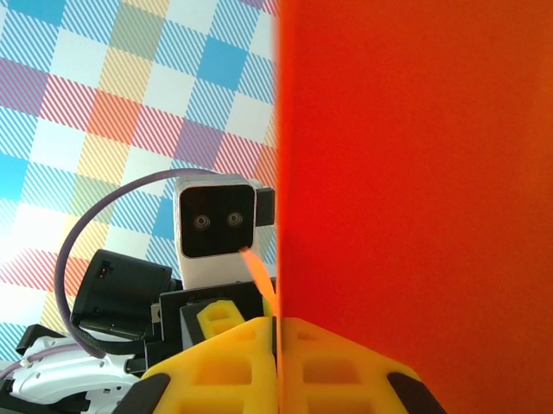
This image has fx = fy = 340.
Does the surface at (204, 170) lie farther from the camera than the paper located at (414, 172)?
yes
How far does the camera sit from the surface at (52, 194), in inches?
About 26.6 inches.
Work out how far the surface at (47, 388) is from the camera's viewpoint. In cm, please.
The camera is 34.7 centimetres from the surface at (47, 388).
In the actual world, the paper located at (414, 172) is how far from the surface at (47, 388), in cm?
~40.8 centimetres
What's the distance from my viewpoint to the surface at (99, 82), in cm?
Approximately 66.2 centimetres.
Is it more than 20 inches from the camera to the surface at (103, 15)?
yes
